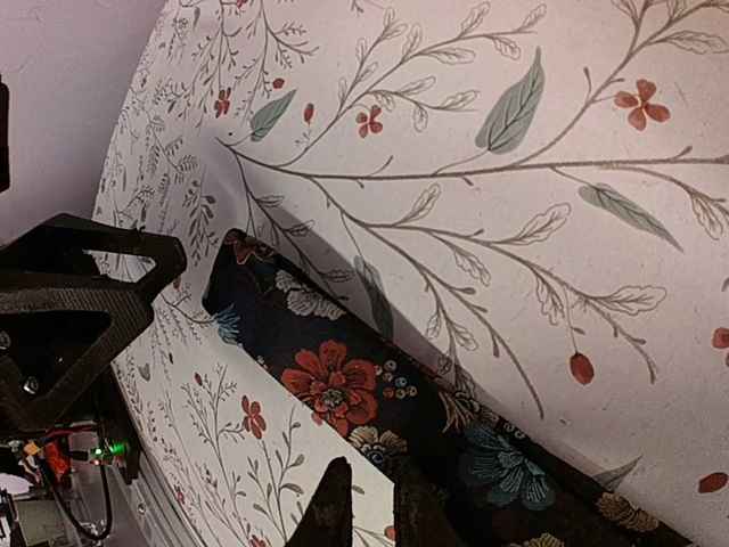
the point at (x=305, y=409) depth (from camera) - 14 centimetres.
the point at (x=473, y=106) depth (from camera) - 10 centimetres.
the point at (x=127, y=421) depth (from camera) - 27 centimetres.
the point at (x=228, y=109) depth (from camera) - 19 centimetres.
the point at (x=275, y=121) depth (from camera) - 16 centimetres.
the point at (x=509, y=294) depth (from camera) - 10 centimetres.
